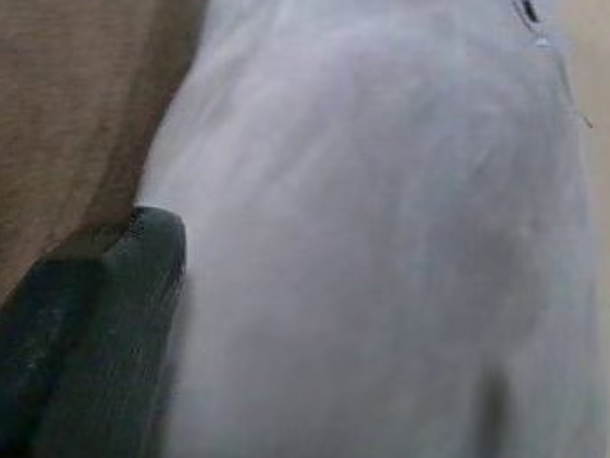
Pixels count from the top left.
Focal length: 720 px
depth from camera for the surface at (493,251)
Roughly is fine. about 14 cm
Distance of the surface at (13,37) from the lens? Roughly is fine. about 16 cm
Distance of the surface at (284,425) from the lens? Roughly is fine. about 12 cm
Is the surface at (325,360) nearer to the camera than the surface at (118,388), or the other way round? the surface at (118,388)
